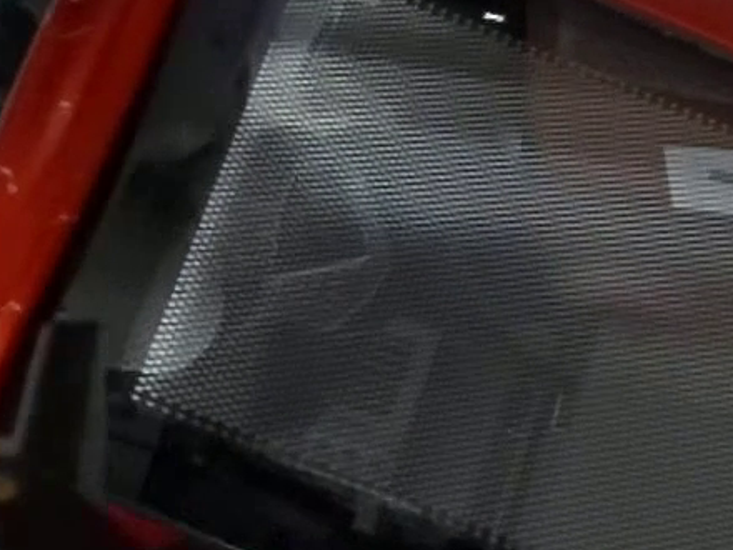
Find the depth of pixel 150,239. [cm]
Pixel 150,239 sits about 32.6 centimetres away.
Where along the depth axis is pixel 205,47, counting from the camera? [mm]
Around 339 millimetres.
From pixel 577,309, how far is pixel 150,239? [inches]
4.8 inches
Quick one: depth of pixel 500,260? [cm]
Approximately 35.5 centimetres.
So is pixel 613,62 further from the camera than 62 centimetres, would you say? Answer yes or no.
no
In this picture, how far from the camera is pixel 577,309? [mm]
Approximately 357 millimetres.
